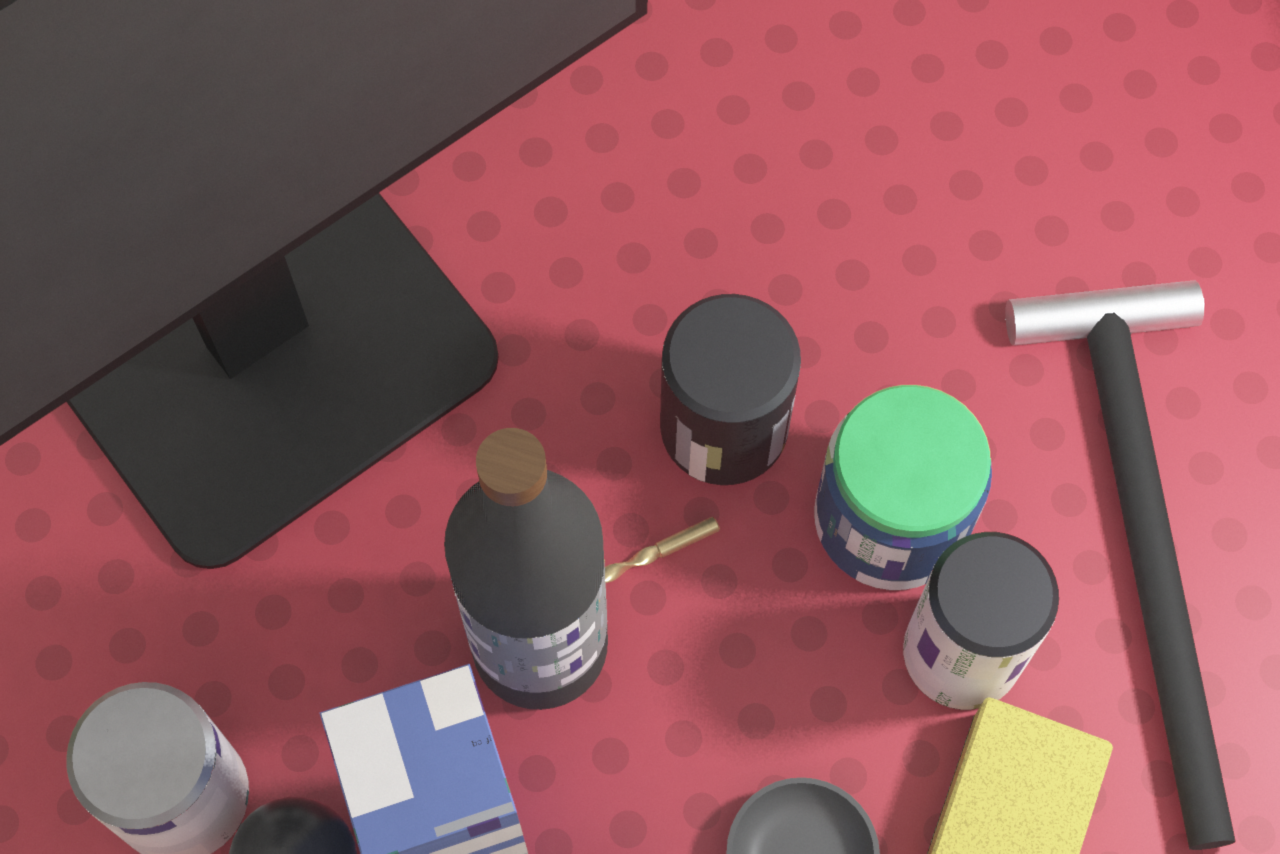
- the can located at [728, 388] distance from viewpoint: 1.16 meters
- sensor-to-pixel [378, 321] distance: 1.29 meters
- range to pixel [286, 377]: 1.27 meters
- estimated depth of pixel [847, 552]: 1.21 meters
- pixel [104, 381] distance from lens: 1.27 meters
- the can located at [728, 388]–pixel [378, 321] distance: 0.24 meters
- pixel [371, 186] depth value: 1.17 meters
- camera-to-pixel [281, 569] distance: 1.24 meters
